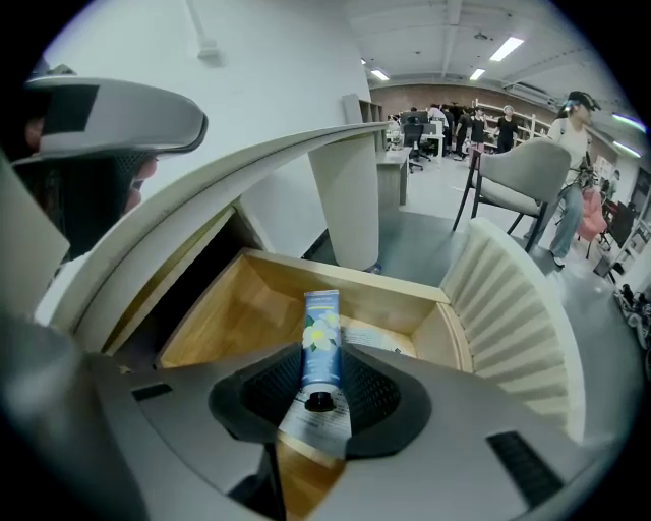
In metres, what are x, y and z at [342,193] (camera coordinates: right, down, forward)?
(0.079, -0.295, 0.582)

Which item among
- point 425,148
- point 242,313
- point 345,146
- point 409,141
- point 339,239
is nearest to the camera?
point 242,313

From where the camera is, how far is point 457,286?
94 millimetres

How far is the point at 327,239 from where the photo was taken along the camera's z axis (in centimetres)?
119.4

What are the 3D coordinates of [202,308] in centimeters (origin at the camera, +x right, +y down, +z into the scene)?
(-16.0, 5.6, 17.2)

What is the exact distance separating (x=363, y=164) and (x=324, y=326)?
604mm

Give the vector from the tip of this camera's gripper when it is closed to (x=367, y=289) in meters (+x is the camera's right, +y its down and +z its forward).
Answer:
(0.050, -0.032, 0.037)

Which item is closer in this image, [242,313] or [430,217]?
[242,313]

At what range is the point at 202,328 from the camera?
0.173 metres

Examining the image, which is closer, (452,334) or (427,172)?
(452,334)

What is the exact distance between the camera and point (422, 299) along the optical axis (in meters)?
0.117

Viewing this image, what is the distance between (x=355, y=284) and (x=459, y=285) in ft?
0.289

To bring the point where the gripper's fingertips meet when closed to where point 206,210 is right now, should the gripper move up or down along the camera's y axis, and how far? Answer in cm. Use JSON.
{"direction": "up", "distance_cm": 8.3}

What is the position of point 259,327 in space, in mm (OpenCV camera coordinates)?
(-101, 97, 230)

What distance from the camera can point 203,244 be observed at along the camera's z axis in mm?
126

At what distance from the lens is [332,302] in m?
0.124

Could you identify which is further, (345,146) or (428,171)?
(428,171)

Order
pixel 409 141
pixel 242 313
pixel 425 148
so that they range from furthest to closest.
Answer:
pixel 425 148
pixel 409 141
pixel 242 313

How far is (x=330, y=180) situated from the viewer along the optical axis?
21.69 inches

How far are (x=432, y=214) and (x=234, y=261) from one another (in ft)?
6.393

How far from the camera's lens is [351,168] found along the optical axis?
1.652 ft

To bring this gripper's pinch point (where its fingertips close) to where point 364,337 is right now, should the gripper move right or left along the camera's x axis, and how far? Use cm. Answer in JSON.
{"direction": "right", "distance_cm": 6.3}

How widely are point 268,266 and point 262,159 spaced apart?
13.9 cm

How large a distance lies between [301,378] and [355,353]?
45 mm

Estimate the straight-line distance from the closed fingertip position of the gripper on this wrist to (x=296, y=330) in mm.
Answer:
123

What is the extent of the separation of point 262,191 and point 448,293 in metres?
0.768

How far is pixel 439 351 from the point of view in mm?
104
